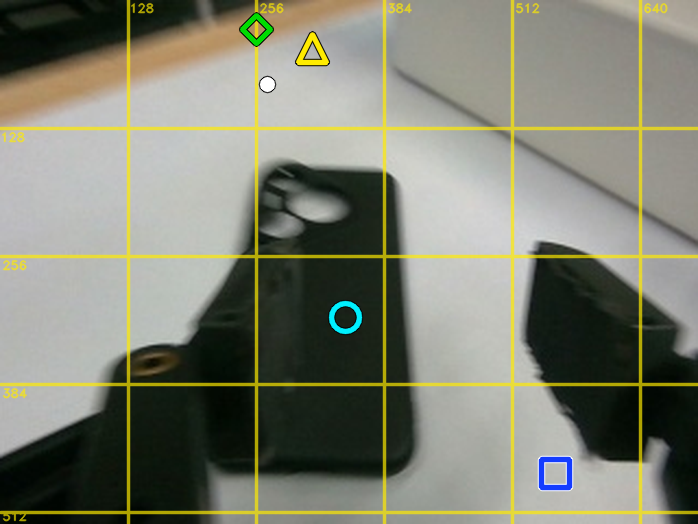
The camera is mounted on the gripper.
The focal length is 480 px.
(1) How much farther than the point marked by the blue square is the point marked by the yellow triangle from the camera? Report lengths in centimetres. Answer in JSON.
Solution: {"value_cm": 21.6}
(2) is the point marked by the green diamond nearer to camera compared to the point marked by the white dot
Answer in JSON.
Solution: {"value": false}
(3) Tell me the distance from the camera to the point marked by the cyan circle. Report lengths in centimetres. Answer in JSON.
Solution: {"value_cm": 20.2}
